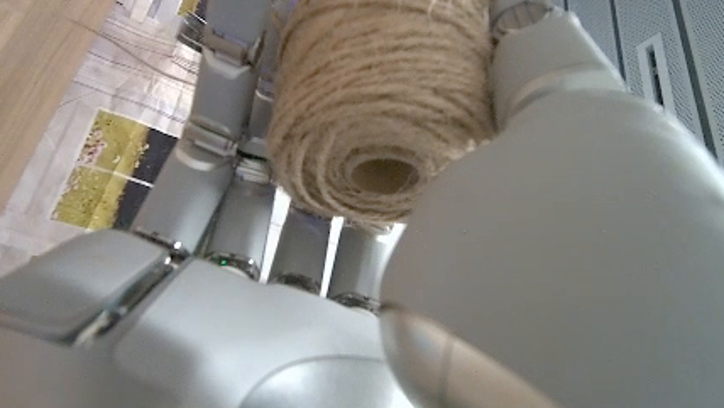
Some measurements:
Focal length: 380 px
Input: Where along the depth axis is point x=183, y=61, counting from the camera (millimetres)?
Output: About 552 mm
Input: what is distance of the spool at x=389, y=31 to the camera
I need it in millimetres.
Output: About 82 mm
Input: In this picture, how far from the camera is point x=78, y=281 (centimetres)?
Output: About 6.0 cm
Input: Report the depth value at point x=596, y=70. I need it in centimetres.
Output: About 7.6 cm
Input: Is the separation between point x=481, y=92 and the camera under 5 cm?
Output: No
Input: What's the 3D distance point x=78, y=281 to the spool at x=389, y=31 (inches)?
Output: About 3.0 in
